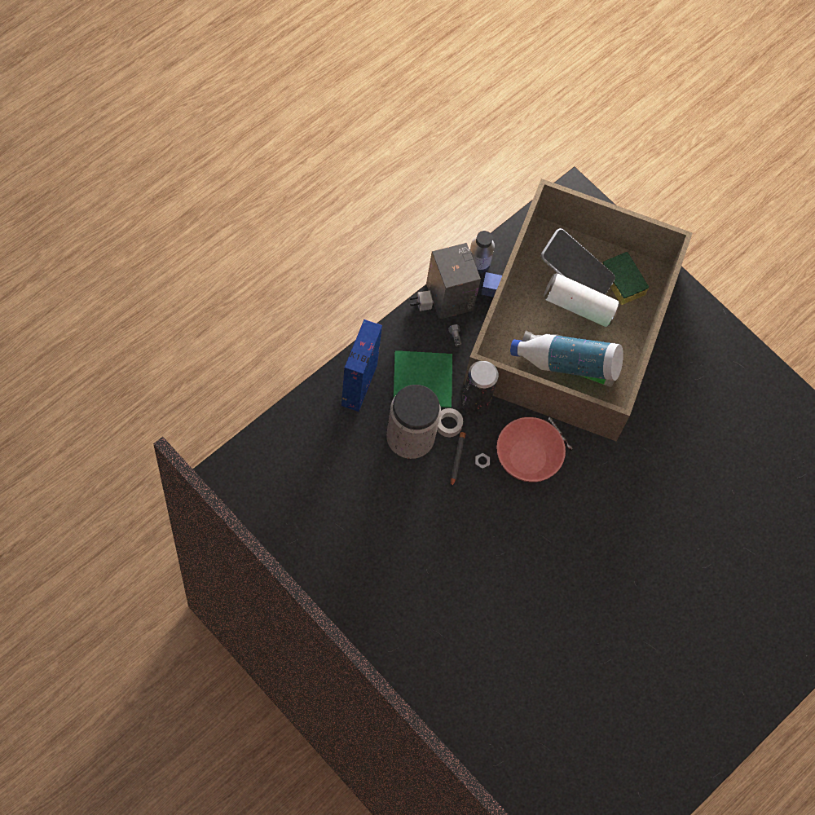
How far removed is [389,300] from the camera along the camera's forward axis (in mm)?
3773

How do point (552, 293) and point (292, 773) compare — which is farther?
point (292, 773)

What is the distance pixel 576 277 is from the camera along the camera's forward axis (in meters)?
2.873

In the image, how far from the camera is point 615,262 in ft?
9.608

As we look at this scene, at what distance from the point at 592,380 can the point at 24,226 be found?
5.378 feet

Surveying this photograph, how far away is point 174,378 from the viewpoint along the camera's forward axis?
11.975 ft

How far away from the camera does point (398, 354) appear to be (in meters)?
2.853

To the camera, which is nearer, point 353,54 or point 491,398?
point 491,398

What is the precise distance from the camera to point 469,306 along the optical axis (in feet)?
9.448

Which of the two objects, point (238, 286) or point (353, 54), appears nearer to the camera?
point (238, 286)

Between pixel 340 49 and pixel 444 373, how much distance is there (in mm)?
1518

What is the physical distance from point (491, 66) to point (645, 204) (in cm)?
55.8

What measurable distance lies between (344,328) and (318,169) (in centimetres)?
45.2

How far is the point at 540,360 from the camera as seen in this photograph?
276.6cm

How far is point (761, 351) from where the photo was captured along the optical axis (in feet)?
9.563

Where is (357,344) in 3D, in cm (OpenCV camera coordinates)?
(-8.7, -11.0, 267.5)

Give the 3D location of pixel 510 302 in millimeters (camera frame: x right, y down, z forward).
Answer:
(195, -198, 2915)
